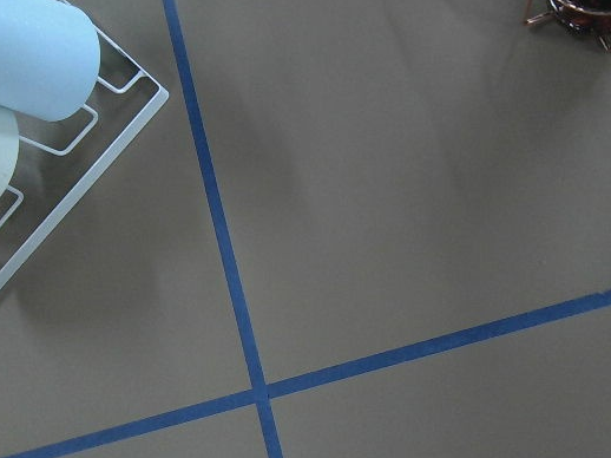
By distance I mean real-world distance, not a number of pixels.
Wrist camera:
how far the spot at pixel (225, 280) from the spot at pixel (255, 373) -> about 6.9 cm
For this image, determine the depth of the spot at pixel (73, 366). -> about 41.5 cm
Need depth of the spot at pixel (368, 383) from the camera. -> about 36.4 cm
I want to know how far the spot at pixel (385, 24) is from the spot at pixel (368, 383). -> about 25.9 cm
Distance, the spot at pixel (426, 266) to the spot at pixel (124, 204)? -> about 23.3 cm
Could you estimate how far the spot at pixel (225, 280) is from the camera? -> about 39.9 cm
